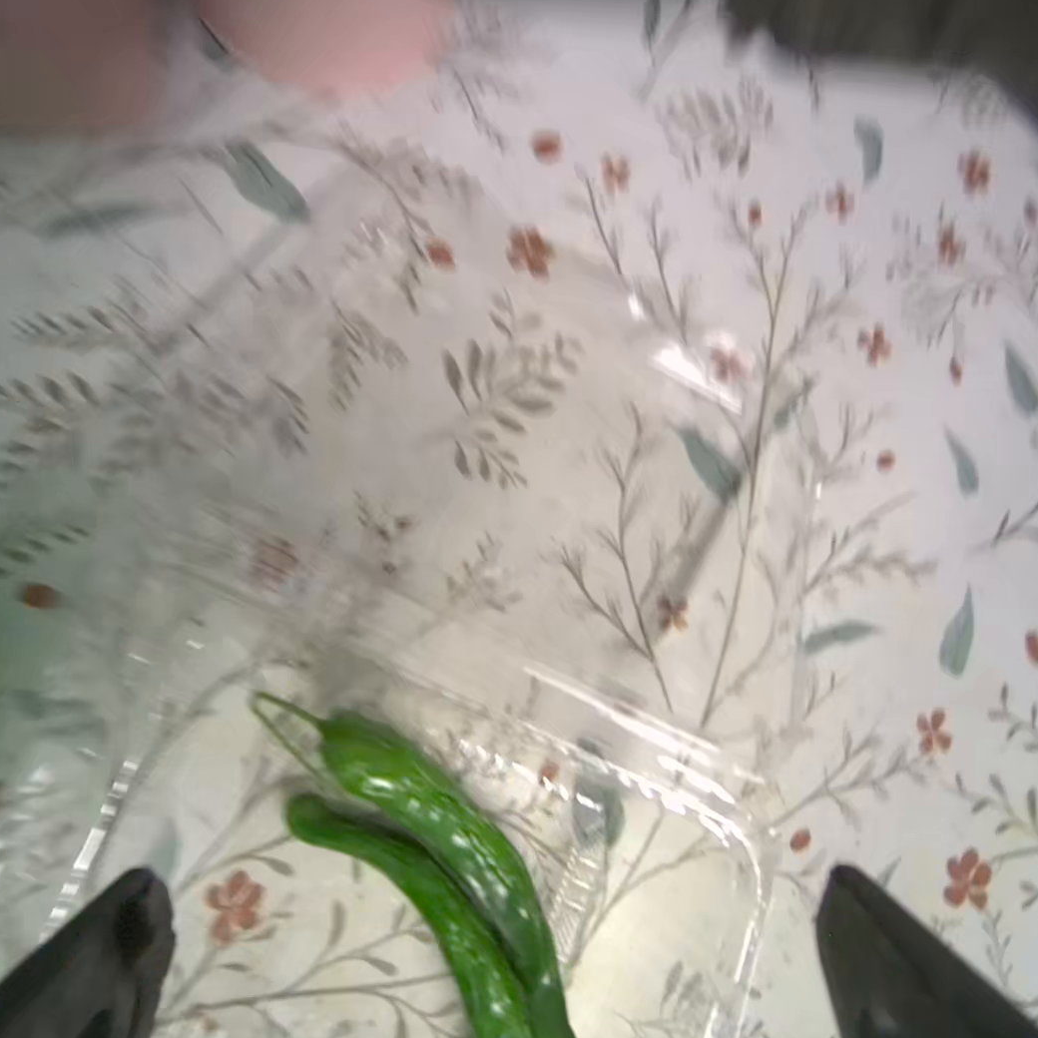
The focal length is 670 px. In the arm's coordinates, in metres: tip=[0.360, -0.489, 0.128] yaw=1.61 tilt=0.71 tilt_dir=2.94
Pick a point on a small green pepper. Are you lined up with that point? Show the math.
Small green pepper: pixel (382, 773)
Spot straight below the gripper: (419, 791)
Gap right in the picture ~ -0.010 m
Gap up in the picture ~ 0.004 m
Picture right, in the arm's axes = (cos(yaw), sin(yaw)) = (cos(1.61), sin(1.61)) = (-0.039, 0.999)
Picture up, in the arm's axes = (-sin(yaw), cos(yaw)) = (-0.999, -0.039)
Move = gap right * picture right + gap up * picture up = -0.010 * (-0.039, 0.999) + 0.004 * (-0.999, -0.039) = (-0.004, -0.010) m
Target = tip + move = (0.360, -0.489) + (-0.004, -0.010) = (0.356, -0.499) m
Distance to move = sqrt((-0.004)**2 + (-0.010)**2) = 0.011 m
Lined up (within 0.02 m)? 0.011 < 0.02, so yes
